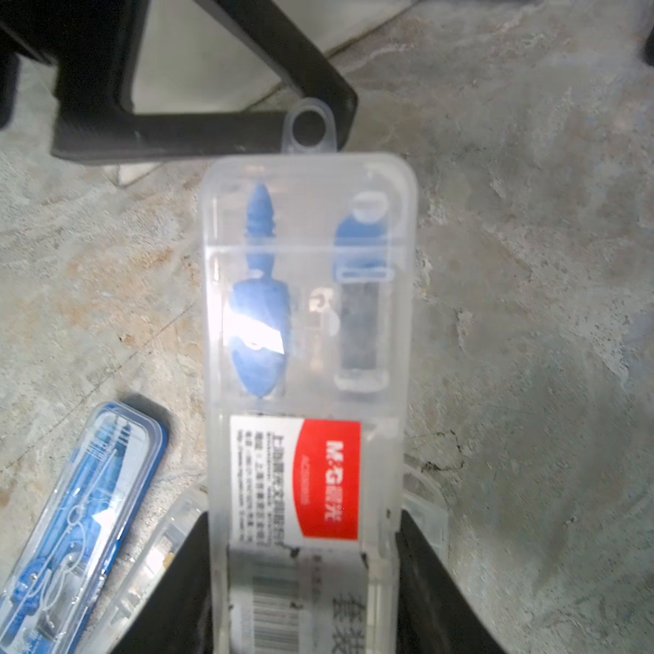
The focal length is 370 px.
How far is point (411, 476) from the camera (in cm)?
20.1
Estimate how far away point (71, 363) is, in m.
0.260
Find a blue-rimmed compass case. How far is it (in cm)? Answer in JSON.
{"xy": [36, 623], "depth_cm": 19.6}
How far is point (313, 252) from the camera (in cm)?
6.3
